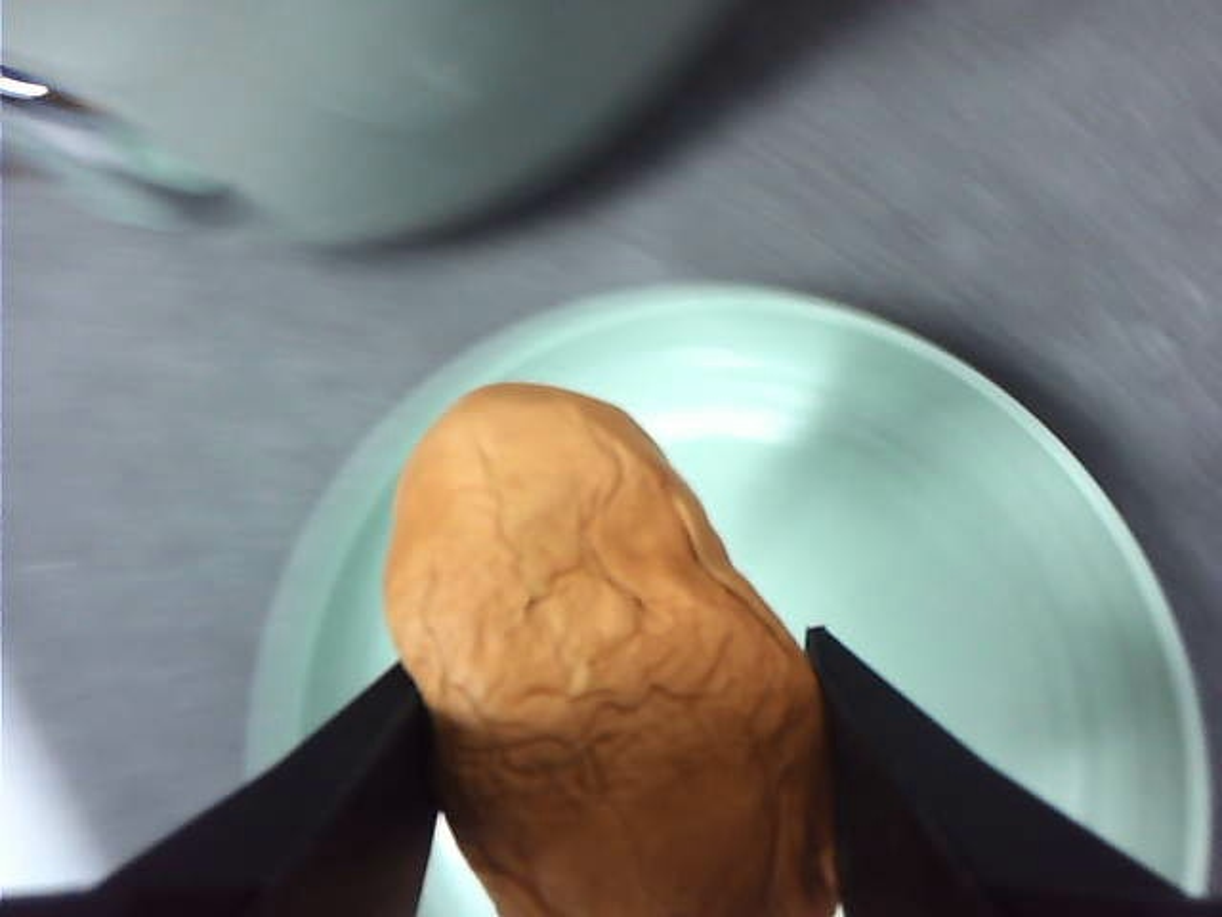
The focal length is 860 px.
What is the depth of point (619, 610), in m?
0.095
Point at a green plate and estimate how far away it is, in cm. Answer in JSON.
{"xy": [902, 511], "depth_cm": 19.5}
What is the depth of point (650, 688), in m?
0.092
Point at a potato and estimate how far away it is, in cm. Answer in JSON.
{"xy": [625, 705], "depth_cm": 9.1}
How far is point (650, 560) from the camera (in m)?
0.099
